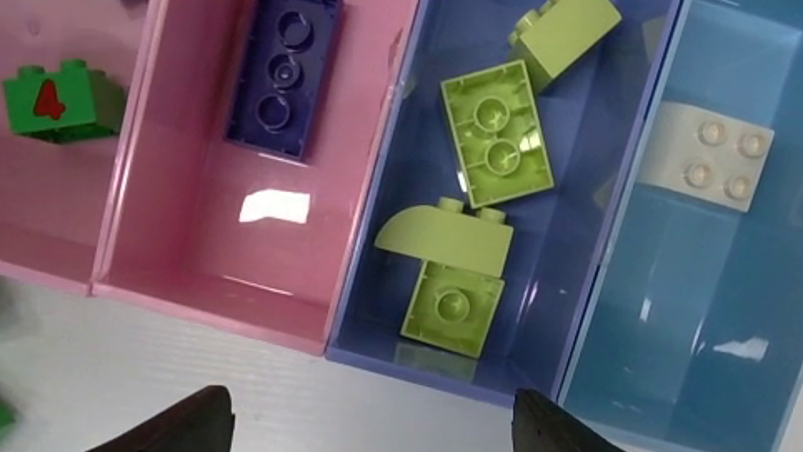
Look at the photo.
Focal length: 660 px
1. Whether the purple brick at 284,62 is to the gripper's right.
No.
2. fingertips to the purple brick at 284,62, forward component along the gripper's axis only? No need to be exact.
15cm.
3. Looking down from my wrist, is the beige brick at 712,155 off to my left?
No.
